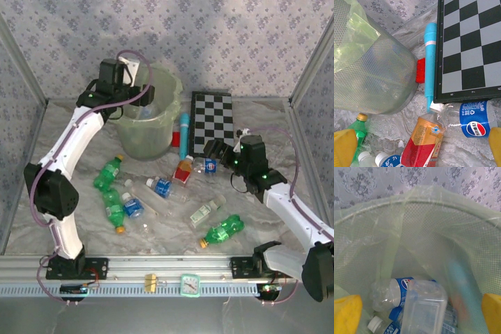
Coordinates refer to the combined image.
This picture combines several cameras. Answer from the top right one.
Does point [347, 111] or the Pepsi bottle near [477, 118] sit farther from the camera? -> It would be point [347, 111].
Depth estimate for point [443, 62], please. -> It's roughly 28.6 centimeters from the lens.
